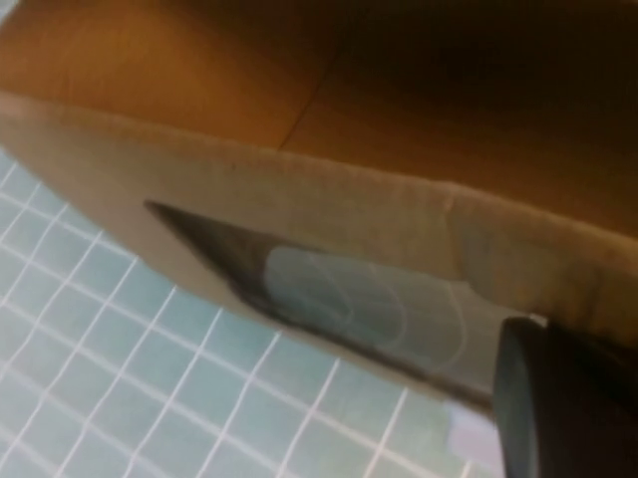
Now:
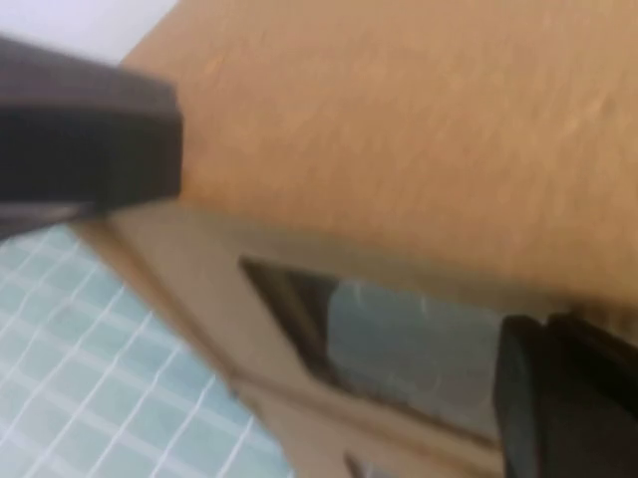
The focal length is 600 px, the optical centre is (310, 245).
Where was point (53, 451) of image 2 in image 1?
[82, 275]
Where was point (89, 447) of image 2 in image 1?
[116, 271]
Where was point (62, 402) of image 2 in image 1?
[86, 233]
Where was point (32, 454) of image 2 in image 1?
[62, 278]
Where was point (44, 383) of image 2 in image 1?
[67, 216]
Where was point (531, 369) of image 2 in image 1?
on the gripper
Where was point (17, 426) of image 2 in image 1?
[45, 254]
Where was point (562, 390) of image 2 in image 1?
on the gripper
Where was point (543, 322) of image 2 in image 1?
on the gripper
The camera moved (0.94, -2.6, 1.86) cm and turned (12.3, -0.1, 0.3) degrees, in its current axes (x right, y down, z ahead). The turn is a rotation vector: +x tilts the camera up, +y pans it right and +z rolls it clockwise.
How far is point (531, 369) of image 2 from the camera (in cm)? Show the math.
Same point in image 1: it moves with the camera, so can't triangulate
Depth ≈ 9.3 cm
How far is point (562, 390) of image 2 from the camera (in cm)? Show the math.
Same point in image 1: it moves with the camera, so can't triangulate
Depth ≈ 8.4 cm
